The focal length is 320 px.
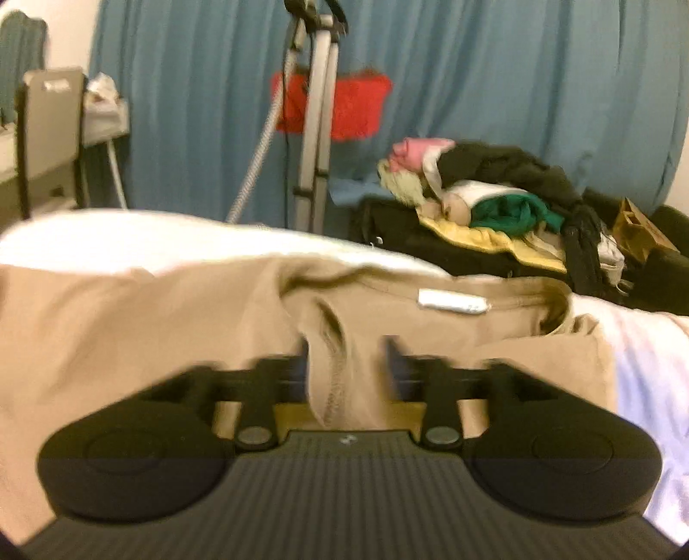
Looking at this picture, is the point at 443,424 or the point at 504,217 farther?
the point at 504,217

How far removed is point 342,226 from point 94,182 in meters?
1.344

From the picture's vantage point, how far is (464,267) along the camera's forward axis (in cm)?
76.3

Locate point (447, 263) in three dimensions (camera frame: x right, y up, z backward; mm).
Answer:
(239, 19, -766)

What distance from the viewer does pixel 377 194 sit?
100.9 centimetres

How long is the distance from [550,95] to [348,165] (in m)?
0.875

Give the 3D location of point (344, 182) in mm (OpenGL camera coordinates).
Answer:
(-21, 319, -1121)

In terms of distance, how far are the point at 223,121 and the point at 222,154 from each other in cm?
14.8

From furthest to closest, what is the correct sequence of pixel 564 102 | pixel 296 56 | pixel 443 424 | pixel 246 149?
pixel 246 149 > pixel 564 102 > pixel 296 56 > pixel 443 424

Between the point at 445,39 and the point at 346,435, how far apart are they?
51.22 inches

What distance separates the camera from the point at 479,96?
1.006 meters

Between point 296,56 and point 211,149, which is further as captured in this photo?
point 211,149

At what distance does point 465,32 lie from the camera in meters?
0.914

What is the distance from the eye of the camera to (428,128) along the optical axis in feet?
3.632

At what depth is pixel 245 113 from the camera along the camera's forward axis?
3.879ft

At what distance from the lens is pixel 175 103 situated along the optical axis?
1154mm

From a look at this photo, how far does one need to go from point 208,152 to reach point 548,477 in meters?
1.509

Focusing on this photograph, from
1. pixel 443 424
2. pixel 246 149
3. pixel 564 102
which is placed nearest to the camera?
pixel 443 424

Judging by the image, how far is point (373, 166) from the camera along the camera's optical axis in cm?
118.4

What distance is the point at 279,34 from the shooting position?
1015mm

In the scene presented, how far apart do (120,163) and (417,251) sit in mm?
1526

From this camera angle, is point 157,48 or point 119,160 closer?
point 157,48

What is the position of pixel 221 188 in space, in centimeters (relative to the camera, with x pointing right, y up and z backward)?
(-58.3, 37.7, -134.1)
